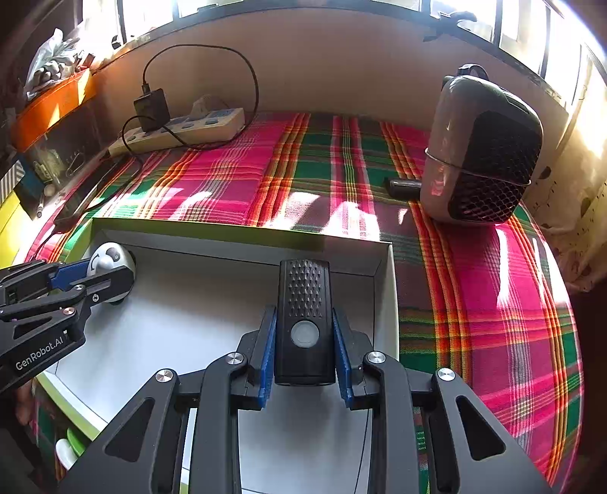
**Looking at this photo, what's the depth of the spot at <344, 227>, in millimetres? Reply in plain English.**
From where the picture was taken, the spot at <344, 227> is about 178 mm away.

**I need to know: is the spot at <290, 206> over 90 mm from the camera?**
Yes

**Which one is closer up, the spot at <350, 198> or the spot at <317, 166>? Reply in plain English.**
Checking the spot at <350, 198> against the spot at <317, 166>, the one with less depth is the spot at <350, 198>.

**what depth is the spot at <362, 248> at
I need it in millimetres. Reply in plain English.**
The spot at <362, 248> lies at roughly 126 mm from the camera.

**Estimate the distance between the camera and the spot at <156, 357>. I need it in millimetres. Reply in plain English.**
The spot at <156, 357> sits 115 mm from the camera.

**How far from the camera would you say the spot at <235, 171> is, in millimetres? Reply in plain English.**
The spot at <235, 171> appears at a camera distance of 230 mm.

